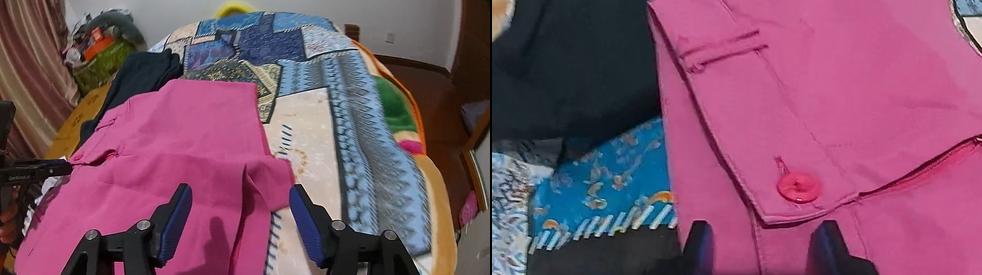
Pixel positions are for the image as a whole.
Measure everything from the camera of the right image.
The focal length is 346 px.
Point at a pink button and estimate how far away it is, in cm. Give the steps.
Pixel: (798, 189)
Opposite edges: (777, 180), (819, 194)
Apparent size = sqrt((819 - 777)^2 + (194 - 180)^2) = 44 px
Real size: about 1.7 cm
Depth = focal length * real size / apparent size = 346 * 1.7 / 44 = 13.4 cm
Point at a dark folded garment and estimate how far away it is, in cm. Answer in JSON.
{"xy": [607, 8], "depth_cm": 23.1}
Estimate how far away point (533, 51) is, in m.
0.22
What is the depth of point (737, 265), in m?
0.12
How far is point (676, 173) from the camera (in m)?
0.14
